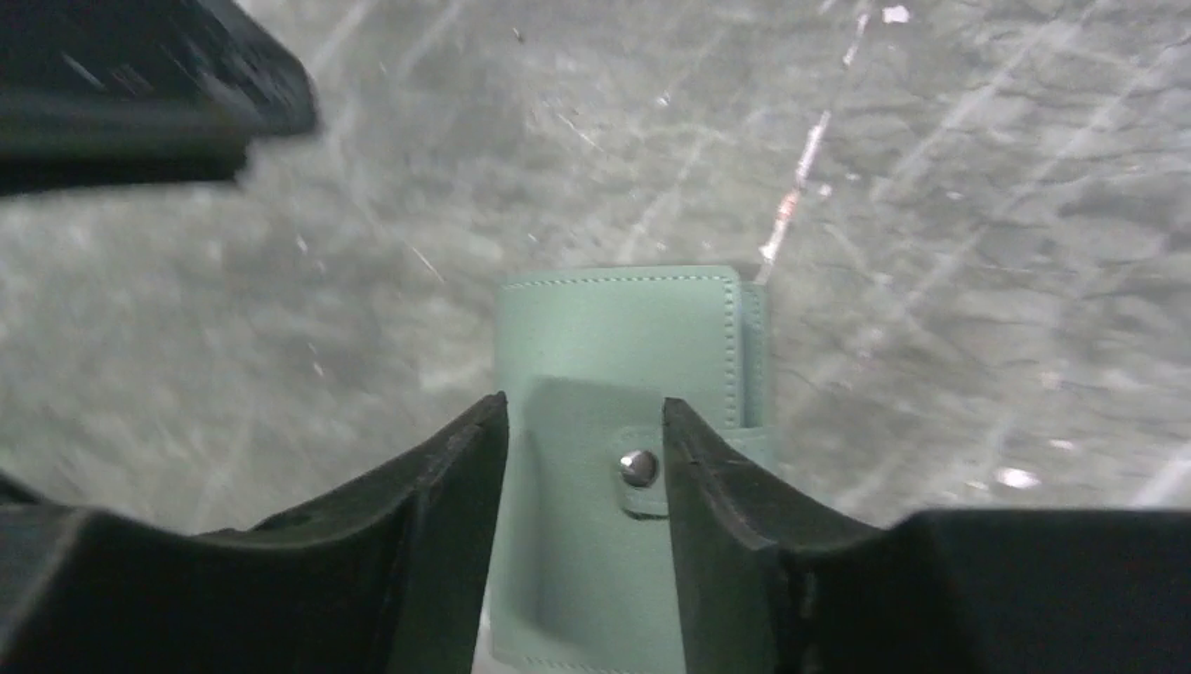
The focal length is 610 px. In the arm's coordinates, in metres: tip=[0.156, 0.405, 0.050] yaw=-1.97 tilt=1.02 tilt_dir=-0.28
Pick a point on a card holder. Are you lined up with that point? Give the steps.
Card holder: pixel (620, 330)
Where the gripper would land, going straight down: (592, 411)
Error right in the image ≈ 0.008 m
Error up in the image ≈ 0.021 m
Image right, in the arm's axes = (cos(yaw), sin(yaw)) = (cos(-1.97), sin(-1.97)) = (-0.389, -0.921)
Image up, in the arm's axes = (-sin(yaw), cos(yaw)) = (0.921, -0.389)
Move = error right · image right + error up · image up = 0.008 · (-0.389, -0.921) + 0.021 · (0.921, -0.389) = (0.016, -0.016) m
Goal = tip + move = (0.156, 0.405) + (0.016, -0.016) = (0.172, 0.389) m
Distance to move = √(0.016² + (-0.016)²) = 0.023 m
Lined up (within 0.02 m)? 0.023 ≥ 0.02, so no
